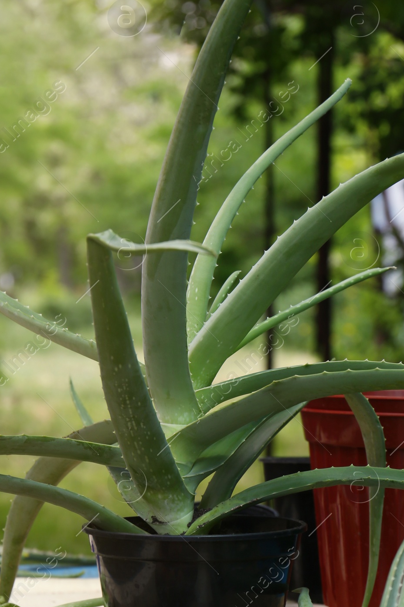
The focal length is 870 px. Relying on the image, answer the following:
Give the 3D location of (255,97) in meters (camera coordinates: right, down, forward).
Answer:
(0.16, -0.62, 2.66)

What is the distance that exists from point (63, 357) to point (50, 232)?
3066 millimetres

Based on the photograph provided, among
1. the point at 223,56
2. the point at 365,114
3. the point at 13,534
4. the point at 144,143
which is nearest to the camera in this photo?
the point at 223,56

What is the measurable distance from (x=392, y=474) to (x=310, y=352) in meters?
5.14

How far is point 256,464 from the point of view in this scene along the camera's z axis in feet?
11.2

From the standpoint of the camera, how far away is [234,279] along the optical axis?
93 cm

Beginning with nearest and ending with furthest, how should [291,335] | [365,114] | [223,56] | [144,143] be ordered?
[223,56]
[365,114]
[291,335]
[144,143]

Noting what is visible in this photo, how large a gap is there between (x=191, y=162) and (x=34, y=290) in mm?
10320

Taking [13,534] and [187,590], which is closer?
[187,590]

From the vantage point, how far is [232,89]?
2517mm

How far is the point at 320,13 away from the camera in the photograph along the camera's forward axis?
2.34 metres

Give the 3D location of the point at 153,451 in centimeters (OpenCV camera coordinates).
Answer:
(-4, 12, 69)

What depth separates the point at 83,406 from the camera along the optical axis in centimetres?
87

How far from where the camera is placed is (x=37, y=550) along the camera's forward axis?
136cm

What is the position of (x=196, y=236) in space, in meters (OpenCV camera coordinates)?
(-0.01, -0.20, 2.63)

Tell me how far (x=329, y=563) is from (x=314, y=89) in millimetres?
5260

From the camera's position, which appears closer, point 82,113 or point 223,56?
point 223,56

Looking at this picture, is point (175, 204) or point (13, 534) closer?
point (175, 204)

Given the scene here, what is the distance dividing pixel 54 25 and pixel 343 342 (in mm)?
5909

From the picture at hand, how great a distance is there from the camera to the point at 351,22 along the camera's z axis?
7.45 feet

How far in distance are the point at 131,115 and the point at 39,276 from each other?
86.0 inches

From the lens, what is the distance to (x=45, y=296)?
939 cm

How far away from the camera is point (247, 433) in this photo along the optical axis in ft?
2.60
